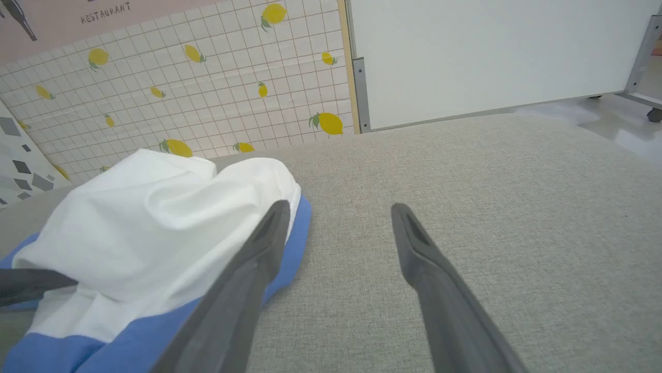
In this image, is the spot at pixel [587, 241] over 400 millimeters away from the camera? (yes/no)
no
Say the depth of the spot at pixel [360, 281]. A rough figure will do.
189 millimeters
distance from camera to the spot at pixel [212, 131]? A rough figure will do.
899 millimeters
Of the spot at pixel [177, 131] and the spot at pixel [449, 133], which lies nearer to the camera?
the spot at pixel [449, 133]
Tell me whether the spot at pixel [506, 233] is closer to the camera than the spot at pixel [148, 131]. (yes/no)
yes
